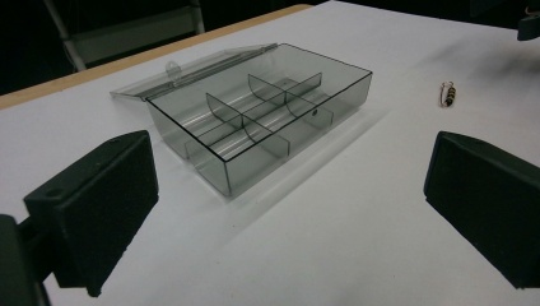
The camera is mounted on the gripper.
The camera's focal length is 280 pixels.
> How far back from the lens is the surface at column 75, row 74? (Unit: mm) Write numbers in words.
four hundred thirty-four millimetres
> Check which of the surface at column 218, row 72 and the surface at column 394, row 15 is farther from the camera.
the surface at column 394, row 15
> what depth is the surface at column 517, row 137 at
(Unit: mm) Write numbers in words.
two hundred sixty millimetres
